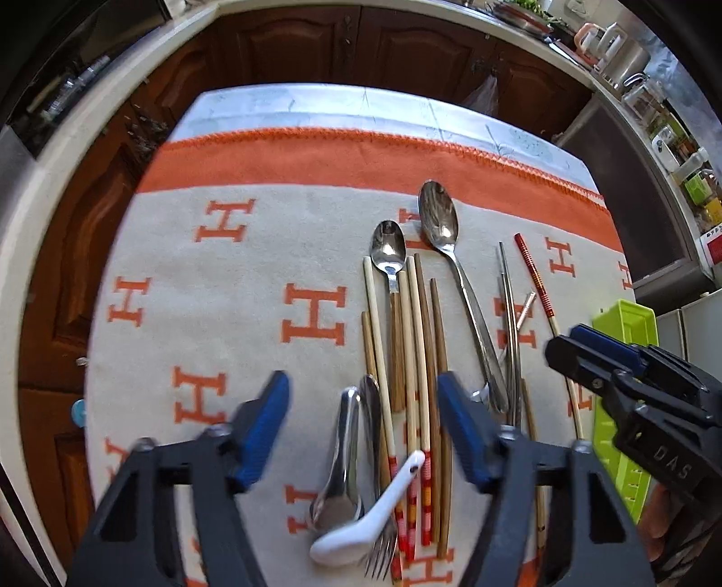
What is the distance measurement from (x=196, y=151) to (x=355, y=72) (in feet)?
1.931

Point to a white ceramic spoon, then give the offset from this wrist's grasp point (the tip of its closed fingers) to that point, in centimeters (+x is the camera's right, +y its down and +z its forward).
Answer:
(361, 531), offset (0.2, 11.5, 1.1)

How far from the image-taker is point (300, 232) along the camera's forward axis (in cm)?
21.9

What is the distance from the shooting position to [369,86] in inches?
23.76

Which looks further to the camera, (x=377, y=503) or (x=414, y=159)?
(x=414, y=159)

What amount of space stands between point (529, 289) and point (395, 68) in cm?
70.8

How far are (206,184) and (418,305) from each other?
228 mm

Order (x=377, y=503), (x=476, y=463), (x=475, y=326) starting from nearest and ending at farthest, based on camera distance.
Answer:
(x=476, y=463) → (x=377, y=503) → (x=475, y=326)

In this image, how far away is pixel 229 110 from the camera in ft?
0.866

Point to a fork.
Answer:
(382,553)

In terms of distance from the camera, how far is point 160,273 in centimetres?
19.4

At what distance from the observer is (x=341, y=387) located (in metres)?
0.189

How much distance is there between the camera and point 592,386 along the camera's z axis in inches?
3.92

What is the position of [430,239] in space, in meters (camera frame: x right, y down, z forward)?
(0.060, -0.057, 0.224)

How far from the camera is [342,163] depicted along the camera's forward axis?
0.245 m

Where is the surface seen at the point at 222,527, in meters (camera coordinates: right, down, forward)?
(-0.031, 0.050, 0.042)

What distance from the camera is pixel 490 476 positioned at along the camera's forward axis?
0.211 ft

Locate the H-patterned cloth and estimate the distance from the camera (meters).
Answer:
(226, 280), 0.200 meters

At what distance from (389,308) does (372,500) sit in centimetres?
14.8

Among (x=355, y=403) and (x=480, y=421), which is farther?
(x=355, y=403)
